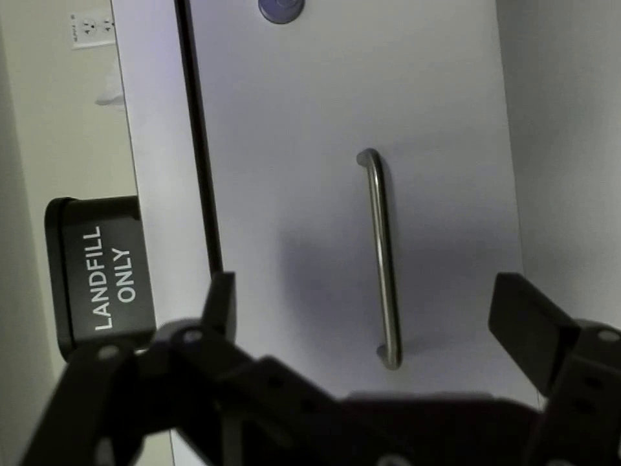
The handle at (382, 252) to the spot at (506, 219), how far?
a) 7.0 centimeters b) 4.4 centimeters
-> a) 7.0 centimeters
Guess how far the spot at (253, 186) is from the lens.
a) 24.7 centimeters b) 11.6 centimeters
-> a) 24.7 centimeters
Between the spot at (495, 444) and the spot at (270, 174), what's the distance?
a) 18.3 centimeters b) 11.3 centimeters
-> a) 18.3 centimeters
